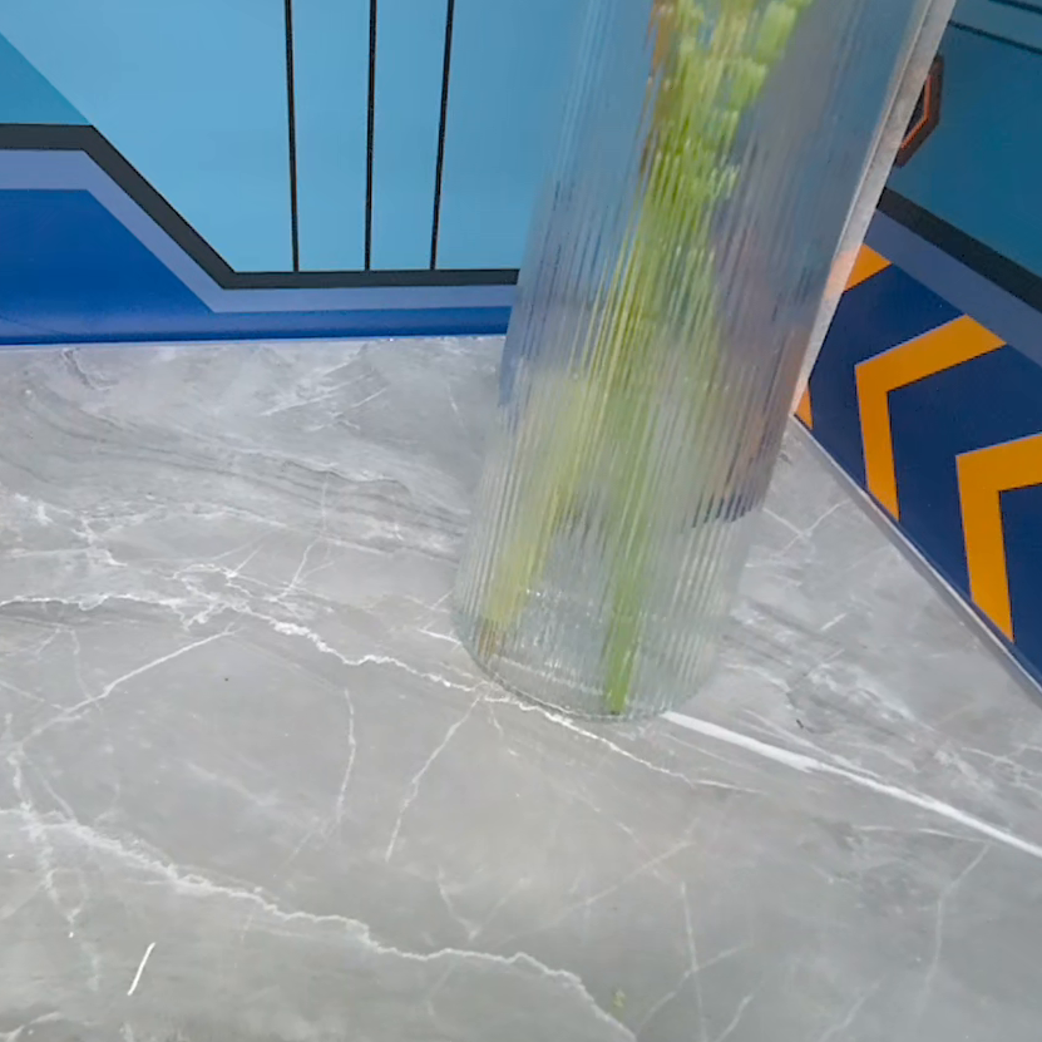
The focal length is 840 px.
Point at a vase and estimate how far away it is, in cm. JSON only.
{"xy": [761, 28], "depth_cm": 17.0}
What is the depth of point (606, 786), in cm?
23.8
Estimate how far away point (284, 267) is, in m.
0.44
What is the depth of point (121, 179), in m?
0.40
